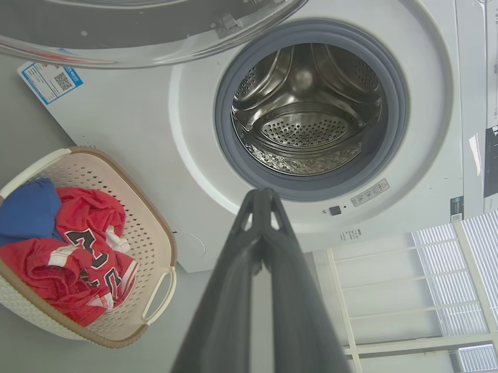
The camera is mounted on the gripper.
> State whether the washing machine at [328, 101] lies to the right or left of the basket at [79, 167] as seen in the image.
right
> is a 20 centimeters opening between the fingers too small for the basket at [79, 167]? True or false?
True.
> Would getting the basket at [79, 167] to the washing machine at [328, 101] involve moving it closer to the camera or farther from the camera?
farther
> What vertical direction in the picture is the washing machine at [328, 101] from the basket at [79, 167], up or down?
up
